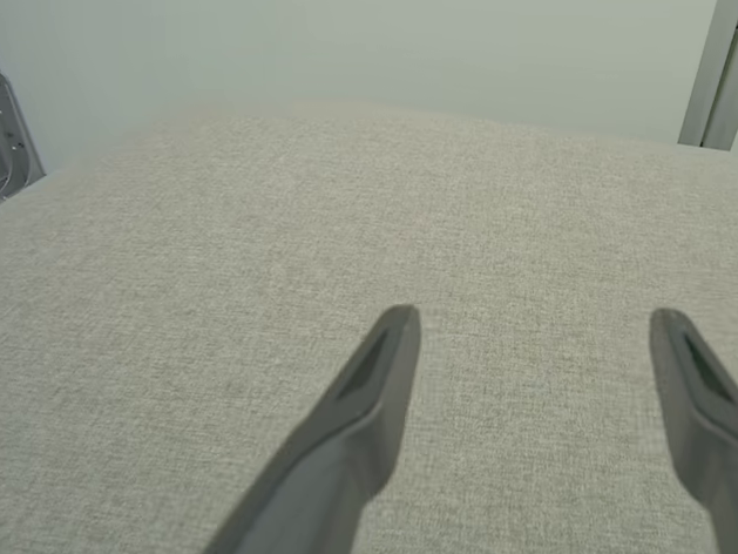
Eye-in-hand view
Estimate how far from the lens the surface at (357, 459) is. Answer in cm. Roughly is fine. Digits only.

8

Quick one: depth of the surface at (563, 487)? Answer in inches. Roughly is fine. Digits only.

8

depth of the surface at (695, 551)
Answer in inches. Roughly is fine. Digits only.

7

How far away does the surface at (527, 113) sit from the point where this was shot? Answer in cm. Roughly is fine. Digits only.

76

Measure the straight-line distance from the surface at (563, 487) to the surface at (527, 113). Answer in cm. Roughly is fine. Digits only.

66

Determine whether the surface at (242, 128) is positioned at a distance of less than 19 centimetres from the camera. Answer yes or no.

no

